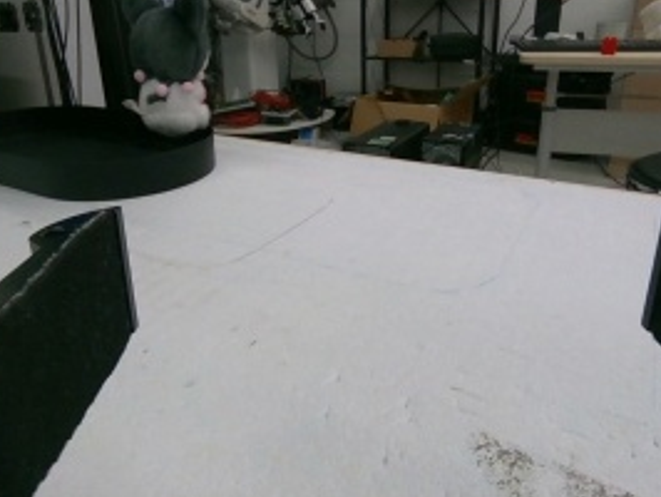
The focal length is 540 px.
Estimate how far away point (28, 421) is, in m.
0.06
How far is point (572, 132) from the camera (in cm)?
179.4
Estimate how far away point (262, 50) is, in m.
3.09
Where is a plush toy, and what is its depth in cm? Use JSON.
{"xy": [167, 33], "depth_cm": 45.9}
